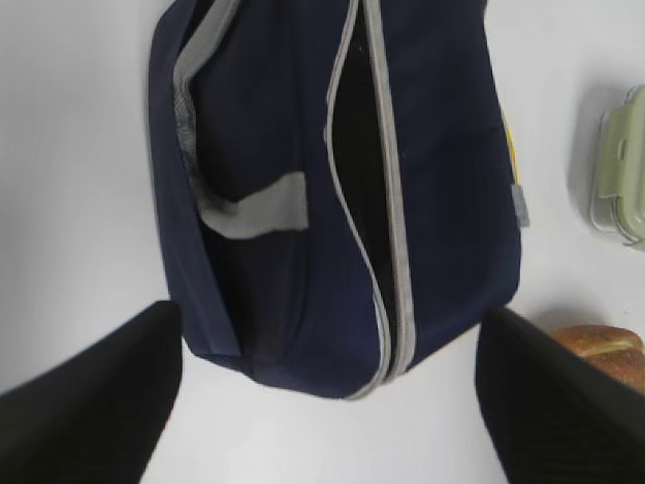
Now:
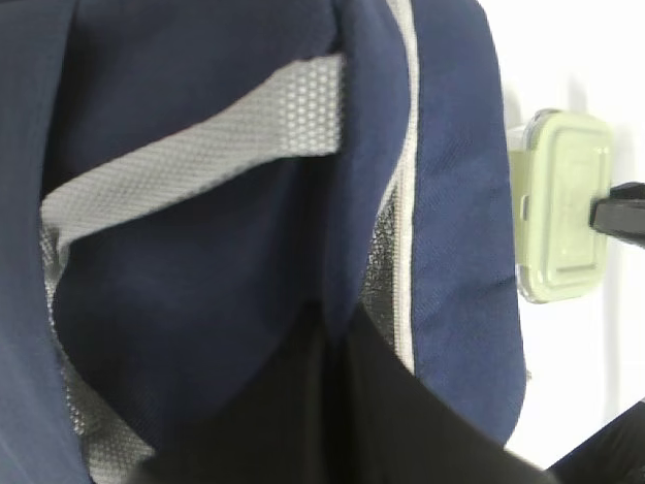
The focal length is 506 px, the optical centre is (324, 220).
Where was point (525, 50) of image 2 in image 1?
[633, 44]
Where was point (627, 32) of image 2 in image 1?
out of view
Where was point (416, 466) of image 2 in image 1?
on the gripper
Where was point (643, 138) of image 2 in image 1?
out of view
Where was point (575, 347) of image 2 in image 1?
out of view
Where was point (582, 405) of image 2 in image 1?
out of view
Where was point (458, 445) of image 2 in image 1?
on the gripper
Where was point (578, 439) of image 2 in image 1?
out of view
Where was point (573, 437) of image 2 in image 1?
out of view
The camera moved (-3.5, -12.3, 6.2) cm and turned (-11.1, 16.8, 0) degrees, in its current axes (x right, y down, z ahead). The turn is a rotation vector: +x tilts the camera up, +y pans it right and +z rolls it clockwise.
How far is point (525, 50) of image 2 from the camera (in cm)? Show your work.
In image 1: (633, 44)
Lens distortion: small
Without the rotation = (633, 44) rotated by (11.1, -16.8, 0) degrees = (472, -45)
Parallax in y = -45 - 50 = -95 px
Pixels from centre = -45 - 220 = -265 px
Depth = (focal length · move down - pixels from centre · move ahead) / parallax = (506 · (-12.3) - (-265) · 6.2) / (-95) = (-6223.8 - (-1643)) / (-95) = -4580.8 / (-95) = 48.2 cm
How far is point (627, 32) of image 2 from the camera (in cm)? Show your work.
In image 1: out of view, so can't triangulate
Estimated depth ≈ 57.9 cm
